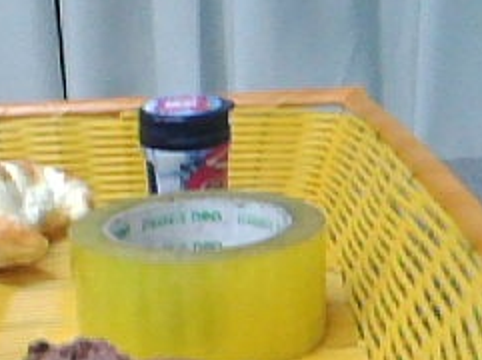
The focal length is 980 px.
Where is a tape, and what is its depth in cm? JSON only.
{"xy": [211, 277], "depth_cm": 37.6}
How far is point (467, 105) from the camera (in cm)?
72.9
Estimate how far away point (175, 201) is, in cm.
46.4
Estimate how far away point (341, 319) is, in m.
0.44
